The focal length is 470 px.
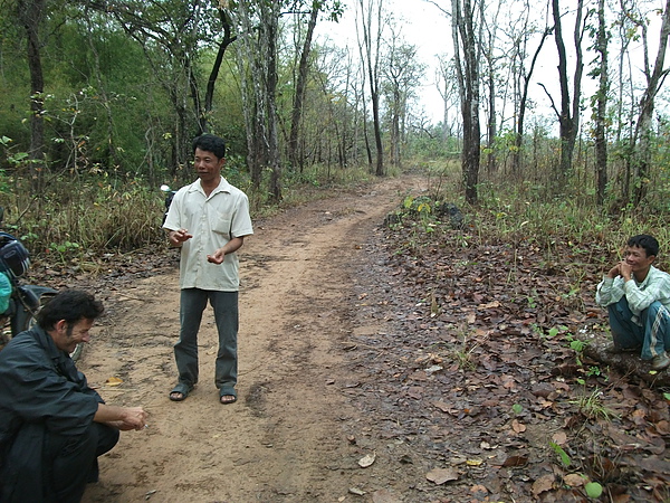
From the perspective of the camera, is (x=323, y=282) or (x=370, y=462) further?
(x=323, y=282)

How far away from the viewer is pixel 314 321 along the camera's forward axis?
5.69 metres

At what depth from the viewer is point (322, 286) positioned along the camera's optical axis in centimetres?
708

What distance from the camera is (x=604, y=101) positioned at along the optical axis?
369 inches

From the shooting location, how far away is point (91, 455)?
2.44 metres

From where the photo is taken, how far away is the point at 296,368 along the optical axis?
175 inches

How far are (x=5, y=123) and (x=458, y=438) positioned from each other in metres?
18.5

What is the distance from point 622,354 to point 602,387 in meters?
0.34

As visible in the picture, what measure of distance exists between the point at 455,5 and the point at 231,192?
9783mm

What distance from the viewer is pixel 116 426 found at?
259 centimetres

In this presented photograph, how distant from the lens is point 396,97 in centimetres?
3069

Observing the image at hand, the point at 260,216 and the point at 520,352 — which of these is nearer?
the point at 520,352

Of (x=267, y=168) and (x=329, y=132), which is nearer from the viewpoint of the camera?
(x=267, y=168)

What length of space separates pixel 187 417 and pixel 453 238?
20.2 ft

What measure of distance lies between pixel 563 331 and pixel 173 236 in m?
3.70

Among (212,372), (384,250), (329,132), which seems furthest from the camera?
(329,132)

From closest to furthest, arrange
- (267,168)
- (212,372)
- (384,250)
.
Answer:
(212,372), (384,250), (267,168)

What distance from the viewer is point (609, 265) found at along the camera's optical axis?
6270 mm

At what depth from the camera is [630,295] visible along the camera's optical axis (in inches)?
137

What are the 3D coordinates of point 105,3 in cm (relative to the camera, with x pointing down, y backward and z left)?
(-717, -1366, 665)

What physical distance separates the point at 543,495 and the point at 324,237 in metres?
8.37

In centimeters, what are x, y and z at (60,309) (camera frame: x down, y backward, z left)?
(30, -248, 144)

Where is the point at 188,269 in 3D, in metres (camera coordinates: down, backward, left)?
(0.14, -3.67, 1.14)
